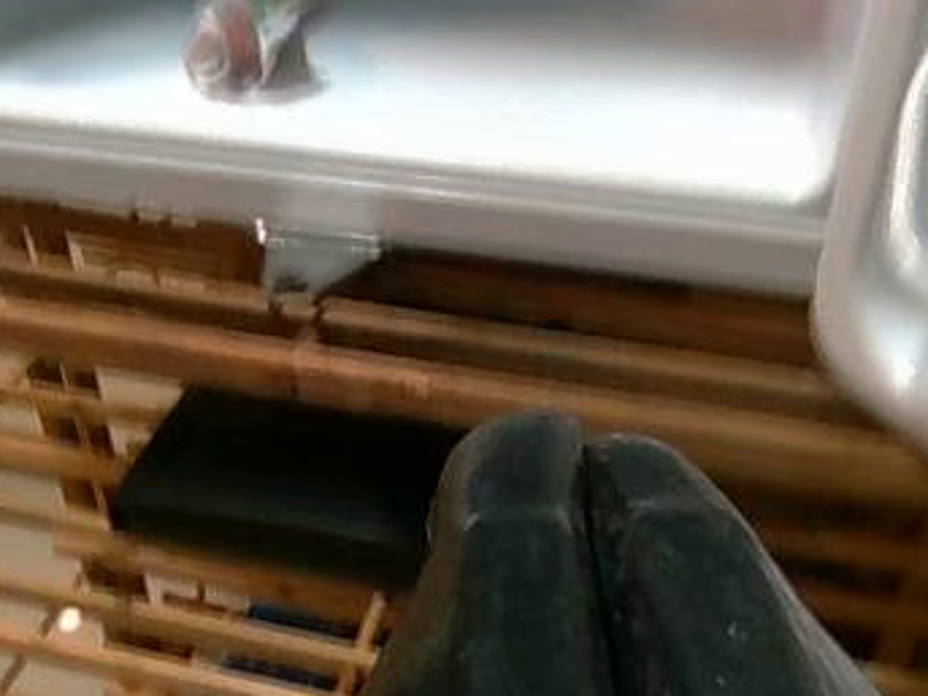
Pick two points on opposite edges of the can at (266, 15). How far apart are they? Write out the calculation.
True span ≈ 4.8 cm
Endpoints: (196, 10), (310, 19)
Span in pixels = √((310 − 196)² + (19 − 10)²) = 114 px
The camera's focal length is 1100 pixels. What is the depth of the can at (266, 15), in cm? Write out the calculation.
Distance from the camera = focal length × true span ÷ span in pixels = 1100 × 4.8 ÷ 114 = 46.3 cm
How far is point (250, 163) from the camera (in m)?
0.35
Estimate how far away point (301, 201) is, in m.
0.34
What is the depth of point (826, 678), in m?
0.06
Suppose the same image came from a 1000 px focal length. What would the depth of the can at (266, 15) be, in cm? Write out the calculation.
Distance from the camera = focal length × true span ÷ span in pixels = 1000 × 4.8 ÷ 114 = 42.1 cm
